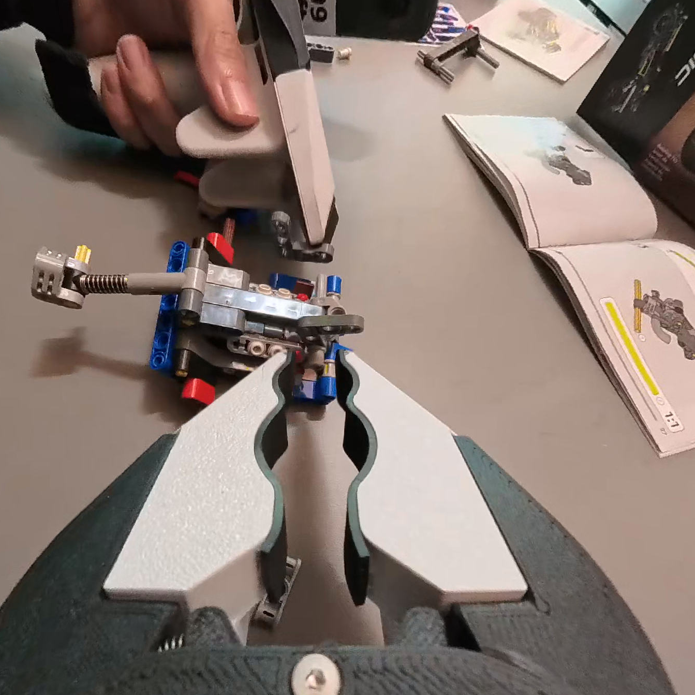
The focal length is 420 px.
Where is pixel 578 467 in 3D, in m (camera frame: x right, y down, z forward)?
(0.105, 0.057, 0.195)

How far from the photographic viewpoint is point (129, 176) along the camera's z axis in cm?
22.8

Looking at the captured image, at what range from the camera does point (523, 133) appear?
1.111 feet

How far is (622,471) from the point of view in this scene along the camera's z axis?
0.656 ft

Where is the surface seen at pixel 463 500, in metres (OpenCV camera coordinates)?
(0.021, 0.029, 0.077)

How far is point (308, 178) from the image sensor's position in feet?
0.553

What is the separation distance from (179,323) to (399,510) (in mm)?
111

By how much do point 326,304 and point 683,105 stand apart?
0.308 metres

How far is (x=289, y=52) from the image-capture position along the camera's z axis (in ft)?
0.565

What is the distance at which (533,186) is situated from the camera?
288 mm

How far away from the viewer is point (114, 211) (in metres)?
0.212

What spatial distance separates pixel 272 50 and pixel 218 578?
0.614ft

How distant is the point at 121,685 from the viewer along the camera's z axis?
1.68 inches

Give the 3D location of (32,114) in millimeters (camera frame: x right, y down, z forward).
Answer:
(-179, -128, 237)

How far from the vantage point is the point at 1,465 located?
5.33 inches
